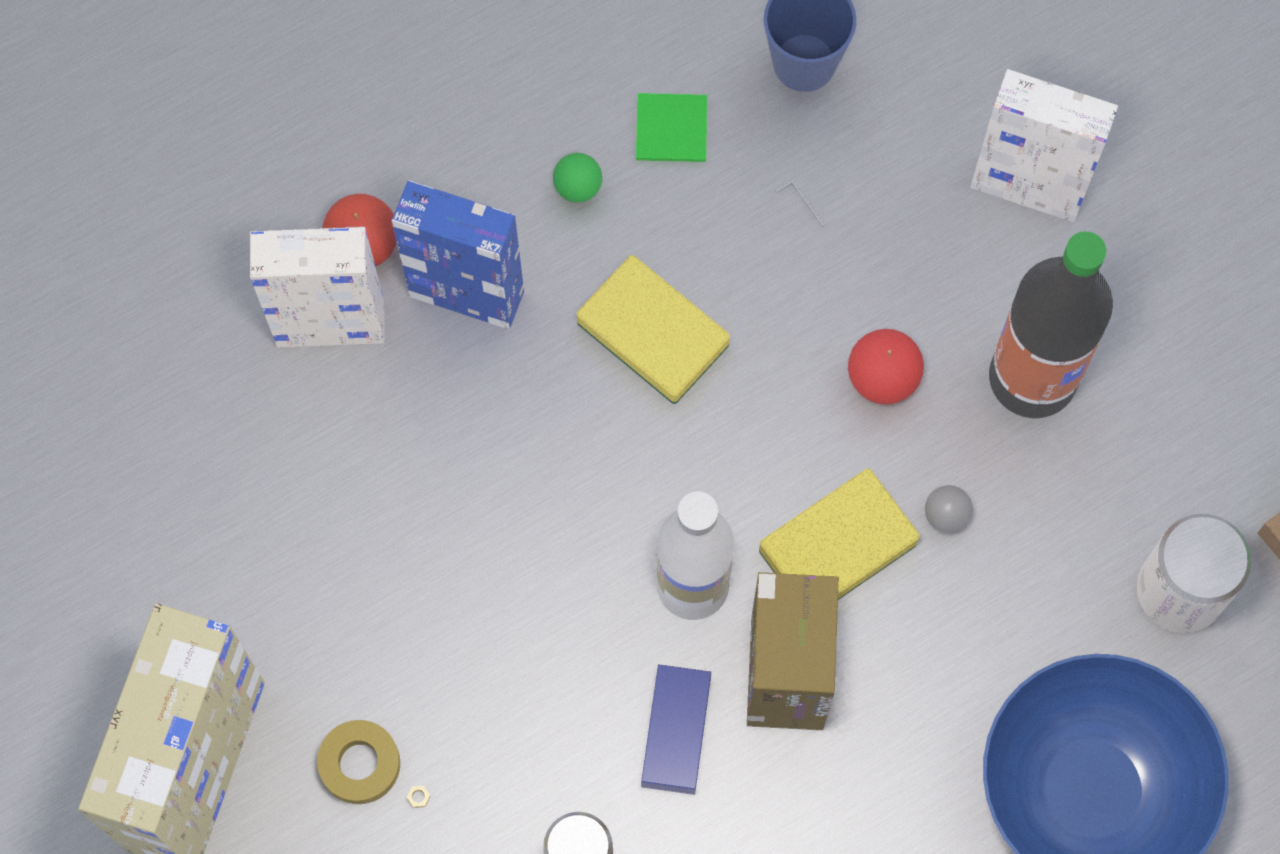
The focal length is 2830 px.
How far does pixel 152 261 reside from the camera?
243.2cm

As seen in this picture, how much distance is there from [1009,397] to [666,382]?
11.29 inches

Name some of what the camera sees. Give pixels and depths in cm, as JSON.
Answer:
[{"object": "box", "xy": [1042, 145], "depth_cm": 231.9}, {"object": "sponge", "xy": [653, 329], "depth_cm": 238.5}]

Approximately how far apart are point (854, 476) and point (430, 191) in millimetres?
423

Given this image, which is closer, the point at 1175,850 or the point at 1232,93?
the point at 1175,850

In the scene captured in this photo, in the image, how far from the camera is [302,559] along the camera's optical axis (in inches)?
92.69

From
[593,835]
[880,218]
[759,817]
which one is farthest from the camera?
[880,218]

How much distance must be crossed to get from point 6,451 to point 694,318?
0.59 metres

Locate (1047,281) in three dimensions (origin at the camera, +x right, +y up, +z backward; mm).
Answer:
(314, 112, -2181)

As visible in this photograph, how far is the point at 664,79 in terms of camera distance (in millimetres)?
2481

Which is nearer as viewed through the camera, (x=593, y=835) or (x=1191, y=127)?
(x=593, y=835)

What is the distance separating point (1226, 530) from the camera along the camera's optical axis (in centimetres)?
224.6

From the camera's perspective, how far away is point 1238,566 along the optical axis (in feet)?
7.34

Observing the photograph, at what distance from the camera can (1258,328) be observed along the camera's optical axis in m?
2.41

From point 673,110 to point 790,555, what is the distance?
41.8 centimetres

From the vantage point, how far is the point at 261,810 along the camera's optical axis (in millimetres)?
2293

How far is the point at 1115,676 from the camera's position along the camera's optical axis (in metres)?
2.28

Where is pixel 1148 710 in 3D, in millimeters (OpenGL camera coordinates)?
(411, -229, -2289)
